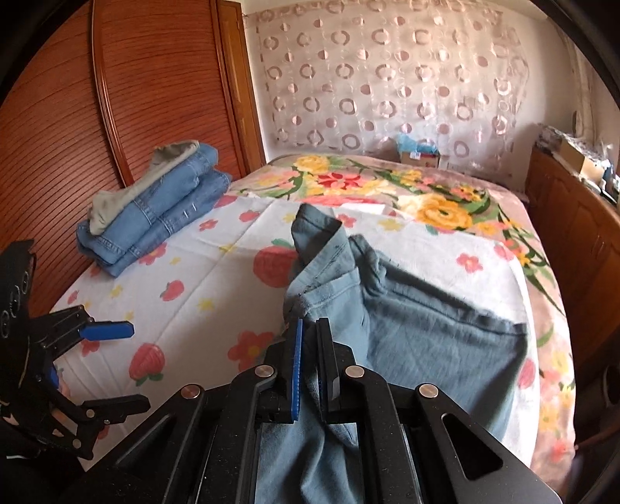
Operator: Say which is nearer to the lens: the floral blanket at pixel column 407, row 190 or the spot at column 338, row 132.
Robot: the floral blanket at pixel column 407, row 190
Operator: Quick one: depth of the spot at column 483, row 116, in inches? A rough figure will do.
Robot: 49 inches
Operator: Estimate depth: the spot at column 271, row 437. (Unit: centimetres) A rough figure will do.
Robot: 10 centimetres
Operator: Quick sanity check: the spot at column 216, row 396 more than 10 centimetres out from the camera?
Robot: nope
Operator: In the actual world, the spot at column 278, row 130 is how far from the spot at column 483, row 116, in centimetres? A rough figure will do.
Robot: 182 centimetres
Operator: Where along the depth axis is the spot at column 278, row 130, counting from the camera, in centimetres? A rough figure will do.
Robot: 206 centimetres
